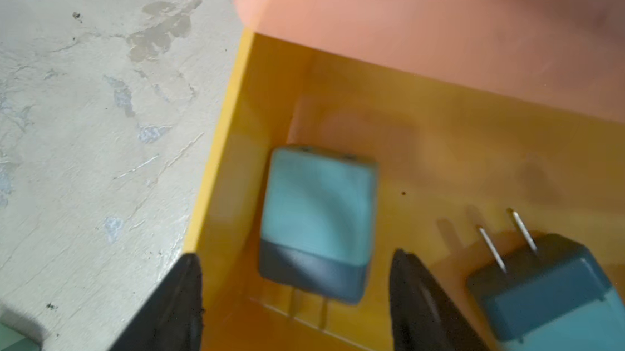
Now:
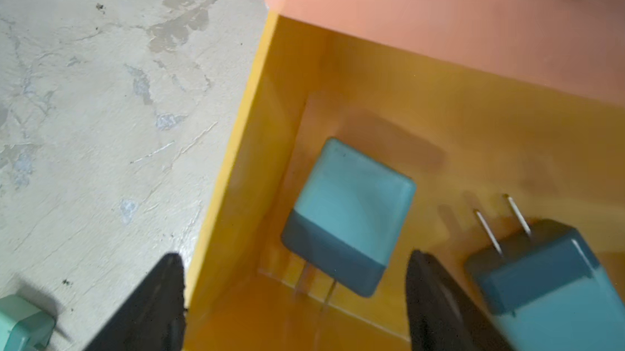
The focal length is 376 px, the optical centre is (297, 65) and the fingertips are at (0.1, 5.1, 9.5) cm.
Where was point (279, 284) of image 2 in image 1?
[271, 311]
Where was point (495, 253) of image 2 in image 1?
[499, 271]
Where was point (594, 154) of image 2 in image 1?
[595, 161]
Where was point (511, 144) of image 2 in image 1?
[508, 152]
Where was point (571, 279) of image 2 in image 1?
[582, 301]
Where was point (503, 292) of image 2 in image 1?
[510, 317]
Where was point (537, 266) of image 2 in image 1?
[546, 288]
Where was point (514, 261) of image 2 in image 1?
[522, 283]
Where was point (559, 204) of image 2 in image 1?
[561, 214]
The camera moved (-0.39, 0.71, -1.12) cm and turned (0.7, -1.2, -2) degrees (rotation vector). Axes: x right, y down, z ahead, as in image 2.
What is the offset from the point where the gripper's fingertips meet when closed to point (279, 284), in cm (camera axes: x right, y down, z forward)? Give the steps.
In image 1: (271, 311)
Lens distortion: small
Without the rotation = (271, 311) rotated by (-0.7, 1.2, 2) degrees = (270, 316)
Shift in y = 316 − 284 = 32 px
Pixels from centre = 316 − 65 = 251 px
Depth = (focal length × move down − pixels from centre × move ahead) ÷ shift = (376 × 0.71 − 251 × (-1.12)) ÷ 32 = (266.96 − (-281.12)) ÷ 32 = 548.08 ÷ 32 = 17.1 cm
Right of the camera ≈ -0.8 cm
Down from the camera ≈ 9.3 cm
Offset = (right, down, depth) − fingertips = (-0.8, 9.3, 17.1) − (0.1, 5.1, 9.5) = (-0.9, 4.2, 7.6) cm
Between the fingers? no
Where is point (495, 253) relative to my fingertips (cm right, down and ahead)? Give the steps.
In image 1: (499, 271)
Lens distortion: small
Without the rotation = (499, 271) rotated by (-0.7, 1.2, 2) degrees = (503, 287)
Shift in y = 287 − 253 = 34 px
Pixels from centre = 287 − 65 = 222 px
Depth = (focal length × move down − pixels from centre × move ahead) ÷ shift = (376 × 0.71 − 222 × (-1.12)) ÷ 34 = (266.96 − (-248.64)) ÷ 34 = 515.6 ÷ 34 = 15.2 cm
Right of the camera ≈ 8.1 cm
Down from the camera ≈ 7.1 cm
Offset = (right, down, depth) − fingertips = (8.1, 7.1, 15.2) − (0.1, 5.1, 9.5) = (8.0, 2.0, 5.7) cm
Between the fingers? no
